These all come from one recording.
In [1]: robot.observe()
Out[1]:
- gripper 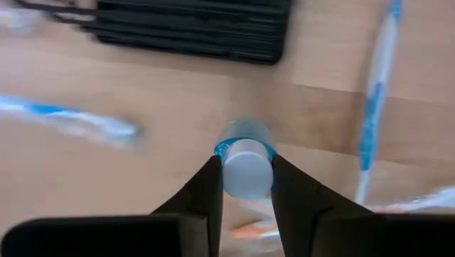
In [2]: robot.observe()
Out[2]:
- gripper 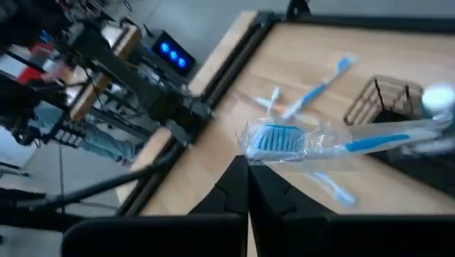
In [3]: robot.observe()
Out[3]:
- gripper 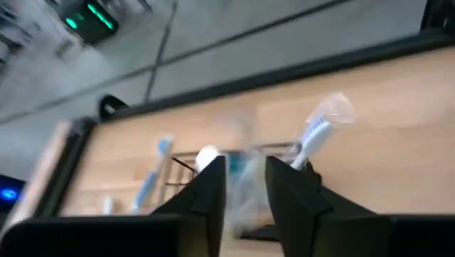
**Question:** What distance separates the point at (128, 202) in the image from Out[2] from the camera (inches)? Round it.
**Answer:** 26

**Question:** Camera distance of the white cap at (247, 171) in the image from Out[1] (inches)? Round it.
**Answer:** 4

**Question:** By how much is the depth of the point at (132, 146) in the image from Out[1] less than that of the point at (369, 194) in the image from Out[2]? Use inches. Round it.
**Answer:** 5

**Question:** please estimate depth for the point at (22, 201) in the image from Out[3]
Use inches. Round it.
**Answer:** 23

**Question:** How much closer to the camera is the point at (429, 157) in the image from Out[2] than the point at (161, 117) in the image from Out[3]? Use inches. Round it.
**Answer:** 7

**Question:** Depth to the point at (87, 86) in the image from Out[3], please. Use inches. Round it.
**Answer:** 108

